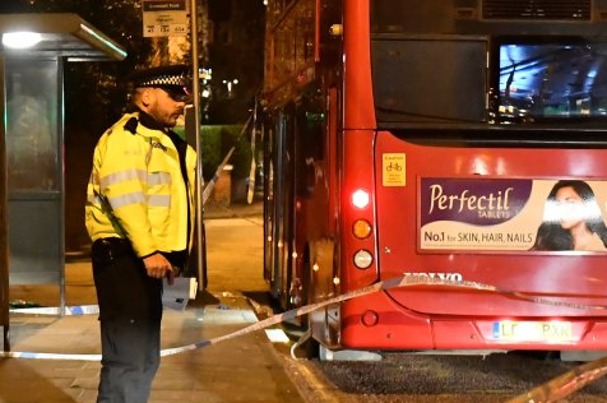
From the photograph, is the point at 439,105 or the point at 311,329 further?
the point at 311,329

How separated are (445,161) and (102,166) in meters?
2.93

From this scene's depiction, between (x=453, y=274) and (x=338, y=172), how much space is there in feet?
3.48

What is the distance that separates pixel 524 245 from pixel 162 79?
314 centimetres

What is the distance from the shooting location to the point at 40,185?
1274cm

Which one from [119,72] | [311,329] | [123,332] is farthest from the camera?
[119,72]

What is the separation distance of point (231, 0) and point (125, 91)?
48760mm

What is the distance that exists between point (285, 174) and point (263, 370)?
377 centimetres

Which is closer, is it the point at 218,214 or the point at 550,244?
the point at 550,244

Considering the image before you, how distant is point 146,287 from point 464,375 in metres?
4.65

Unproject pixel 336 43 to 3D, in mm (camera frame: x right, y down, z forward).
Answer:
(226, -1101, 8902)

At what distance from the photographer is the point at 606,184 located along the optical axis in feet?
27.9

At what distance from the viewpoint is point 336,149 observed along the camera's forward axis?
8.94 metres

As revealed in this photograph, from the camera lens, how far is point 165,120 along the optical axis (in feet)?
21.3

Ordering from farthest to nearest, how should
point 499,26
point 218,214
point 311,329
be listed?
point 218,214
point 311,329
point 499,26

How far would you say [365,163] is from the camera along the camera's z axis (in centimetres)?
860

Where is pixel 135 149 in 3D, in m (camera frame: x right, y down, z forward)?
(-0.82, -0.26, 6.35)

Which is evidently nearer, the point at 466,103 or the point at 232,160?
the point at 466,103

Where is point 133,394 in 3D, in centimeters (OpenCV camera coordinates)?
(-82, 94, 639)

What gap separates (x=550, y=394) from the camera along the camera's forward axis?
18.5ft

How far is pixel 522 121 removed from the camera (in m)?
8.48

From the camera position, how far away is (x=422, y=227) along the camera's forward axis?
8.66 m

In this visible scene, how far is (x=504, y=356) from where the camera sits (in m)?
11.4
